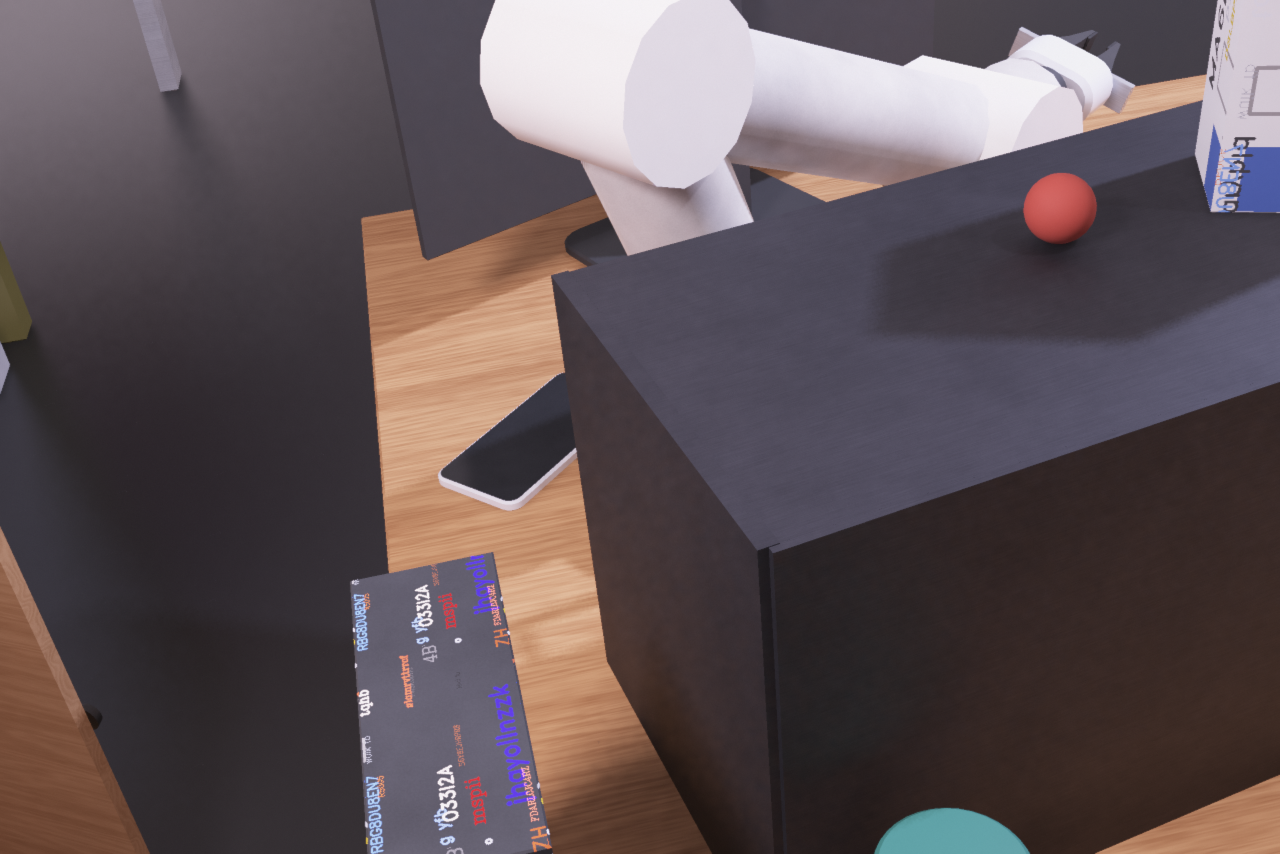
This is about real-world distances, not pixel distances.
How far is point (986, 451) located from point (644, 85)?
268 millimetres

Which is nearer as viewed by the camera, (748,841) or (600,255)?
(748,841)

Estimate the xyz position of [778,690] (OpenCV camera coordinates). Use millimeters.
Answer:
(54, 102, 542)

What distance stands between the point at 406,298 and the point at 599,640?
47.6 centimetres

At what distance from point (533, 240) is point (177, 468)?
4.459 feet

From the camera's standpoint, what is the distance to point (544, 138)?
2.470ft

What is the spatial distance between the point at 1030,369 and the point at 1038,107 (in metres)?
0.405

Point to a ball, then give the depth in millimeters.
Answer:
(1060, 208), 642 millimeters

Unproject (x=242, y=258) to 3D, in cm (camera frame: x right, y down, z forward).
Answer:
(-86.7, -36.7, 305.5)

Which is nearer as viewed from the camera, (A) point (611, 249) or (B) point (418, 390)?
(B) point (418, 390)

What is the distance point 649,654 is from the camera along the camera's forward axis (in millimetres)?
719

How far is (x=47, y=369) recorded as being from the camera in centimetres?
274.0

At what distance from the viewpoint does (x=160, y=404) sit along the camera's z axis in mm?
2598

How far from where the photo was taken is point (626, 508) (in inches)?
26.53

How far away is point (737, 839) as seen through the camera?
0.655 meters

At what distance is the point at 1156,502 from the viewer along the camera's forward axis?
56.8 centimetres

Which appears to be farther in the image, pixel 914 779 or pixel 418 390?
pixel 418 390

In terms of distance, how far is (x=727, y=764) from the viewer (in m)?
0.632
